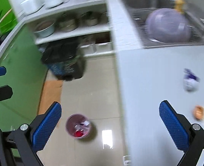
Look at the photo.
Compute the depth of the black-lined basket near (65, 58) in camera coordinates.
108.4 cm

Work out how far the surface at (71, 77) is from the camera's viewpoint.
137.4 cm

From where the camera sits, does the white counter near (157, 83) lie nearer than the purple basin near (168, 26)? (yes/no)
yes

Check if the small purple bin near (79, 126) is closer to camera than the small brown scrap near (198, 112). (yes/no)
no

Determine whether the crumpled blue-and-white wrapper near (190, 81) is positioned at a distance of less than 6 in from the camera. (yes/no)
no

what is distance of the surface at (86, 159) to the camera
89.0 cm

